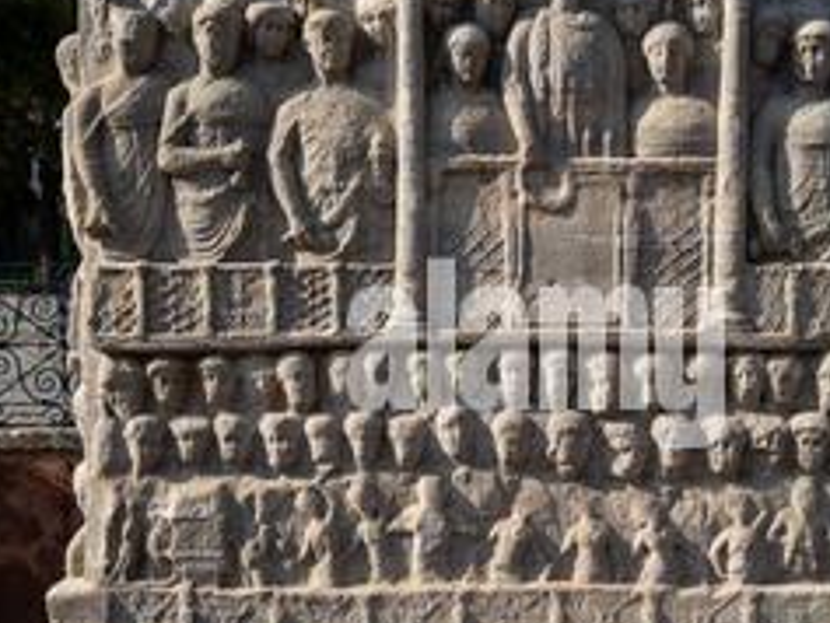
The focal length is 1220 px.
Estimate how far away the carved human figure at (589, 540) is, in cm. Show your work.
Edge pixels: (588, 498), (587, 584)
Actual size ≈ 23.8 cm
Apparent size = sqrt((588 - 587)^2 + (584 - 498)^2) = 86 px
Depth = focal length * actual size / apparent size = 1220 * 23.8 / 86 = 337.6 cm
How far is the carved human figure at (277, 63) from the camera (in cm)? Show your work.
Edge pixels: (250, 3), (268, 126)
Actual size ≈ 33.7 cm
Apparent size = sqrt((268 - 250)^2 + (126 - 3)^2) = 124 px
Depth = focal length * actual size / apparent size = 1220 * 33.7 / 124 = 331.6 cm
